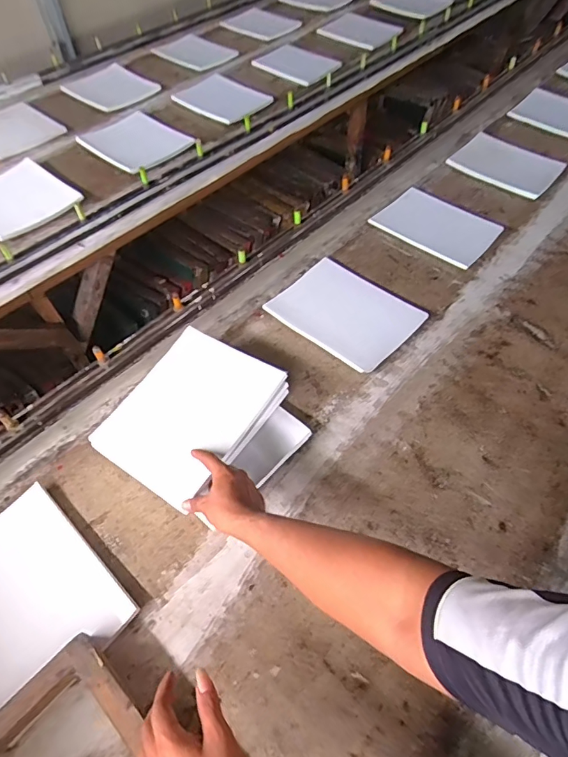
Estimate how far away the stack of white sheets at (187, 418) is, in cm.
77.2
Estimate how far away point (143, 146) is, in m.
1.275
